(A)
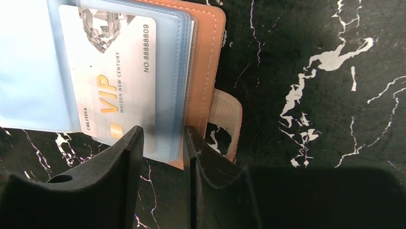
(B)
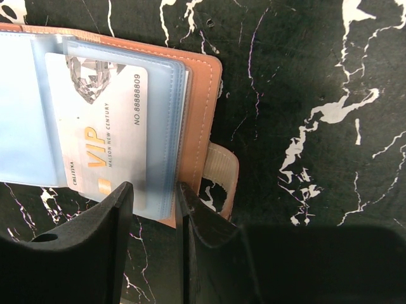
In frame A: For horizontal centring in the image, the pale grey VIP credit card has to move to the right.
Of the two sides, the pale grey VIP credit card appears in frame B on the left.
